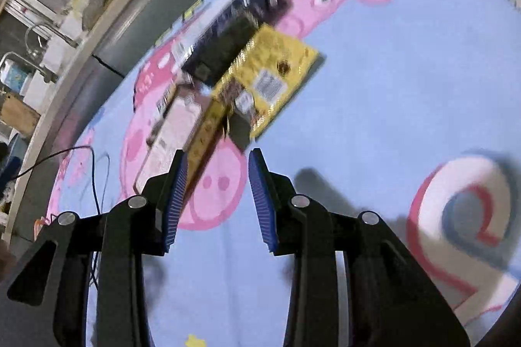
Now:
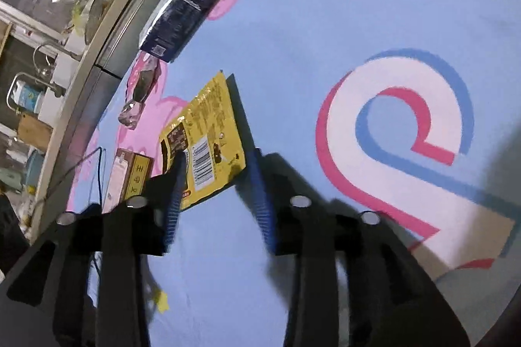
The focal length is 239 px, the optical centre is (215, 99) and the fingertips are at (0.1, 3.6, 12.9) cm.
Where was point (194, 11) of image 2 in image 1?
[250, 28]
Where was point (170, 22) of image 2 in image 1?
[222, 38]
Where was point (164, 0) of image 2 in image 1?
[210, 6]
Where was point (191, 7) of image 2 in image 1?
[249, 24]
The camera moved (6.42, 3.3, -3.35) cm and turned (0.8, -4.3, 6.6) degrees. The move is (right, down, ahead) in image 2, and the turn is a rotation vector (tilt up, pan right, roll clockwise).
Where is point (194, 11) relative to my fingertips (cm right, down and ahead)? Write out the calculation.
Match in image 1: (250, 28)
Lens distortion: small
Corrected for the turn = (250, 28) rotated by (-0.8, 4.3, -6.6) degrees = (260, 26)
Shift in x = 260 − 194 = 66 px
Pixels from centre = 260 − 215 = 45 px
Depth = (focal length × move right − pixels from centre × move ahead) ÷ shift = (239 × 6.42 − 45 × (-3.35)) ÷ 66 = (1534.38 − (-150.75)) ÷ 66 = 1685.13 ÷ 66 = 25.5 cm
Right of the camera ≈ -2.4 cm
Down from the camera ≈ -9.9 cm
Offset = (right, down, depth) − fingertips = (-2.4, -9.9, 25.5) − (0.1, 3.6, 12.9) = (-2.5, -13.5, 12.6) cm
Is that point where the fingertips would close? no
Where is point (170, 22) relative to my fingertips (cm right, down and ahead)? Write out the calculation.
Match in image 1: (222, 38)
Lens distortion: small
Corrected for the turn = (222, 38) rotated by (-0.8, 4.3, -6.6) degrees = (233, 40)
Shift in x = 233 − 170 = 63 px
Pixels from centre = 233 − 215 = 18 px
Depth = (focal length × move right − pixels from centre × move ahead) ÷ shift = (239 × 6.42 − 18 × (-3.35)) ÷ 63 = (1534.38 − (-60.3)) ÷ 63 = 1594.68 ÷ 63 = 25.3 cm
Right of the camera ≈ -5.0 cm
Down from the camera ≈ -8.6 cm
Offset = (right, down, depth) − fingertips = (-5.0, -8.6, 25.3) − (0.1, 3.6, 12.9) = (-5.1, -12.2, 12.4) cm
Is that point where the fingertips would close? no
